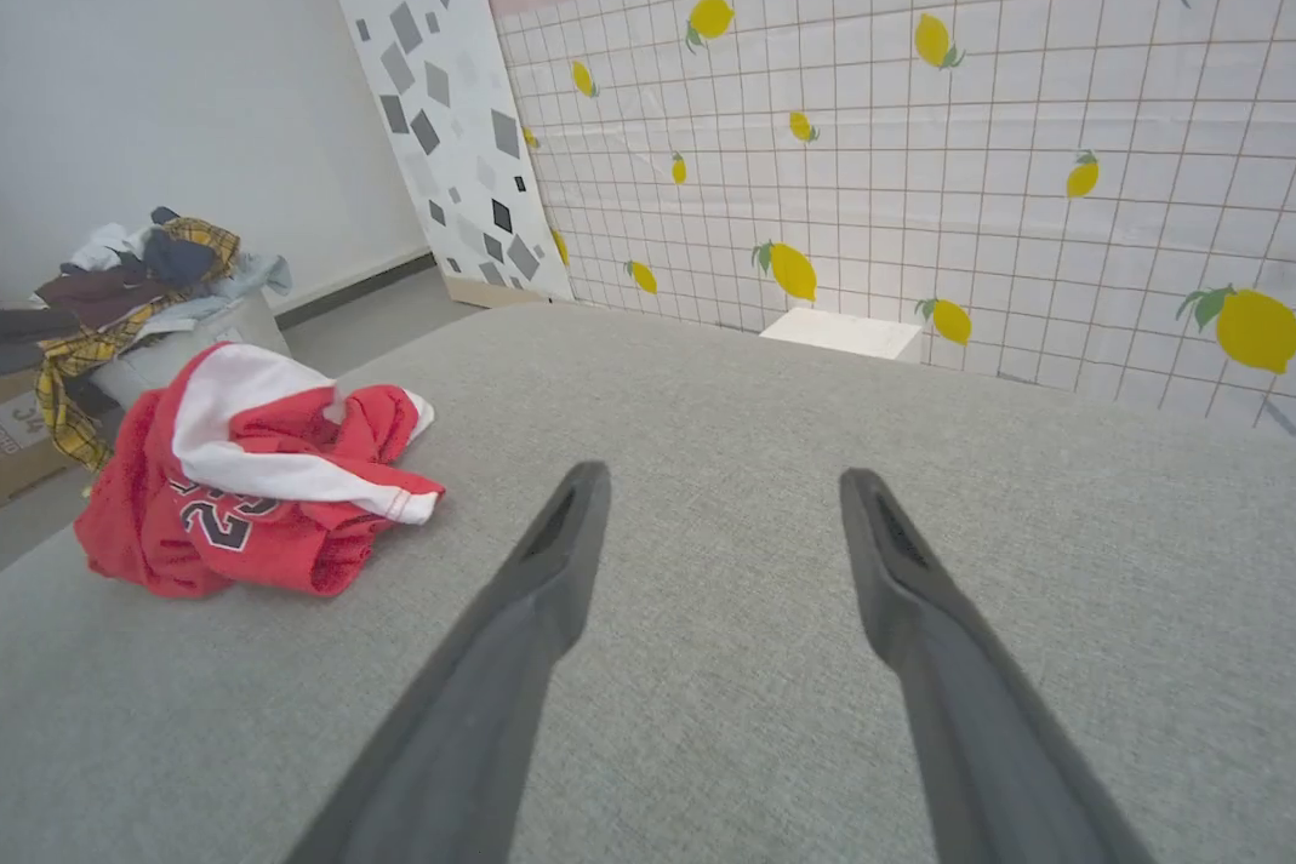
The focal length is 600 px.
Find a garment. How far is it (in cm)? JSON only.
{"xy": [240, 476], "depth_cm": 27.0}
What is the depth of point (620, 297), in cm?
127.0
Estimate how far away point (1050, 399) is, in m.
0.33
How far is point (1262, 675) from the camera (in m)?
0.18
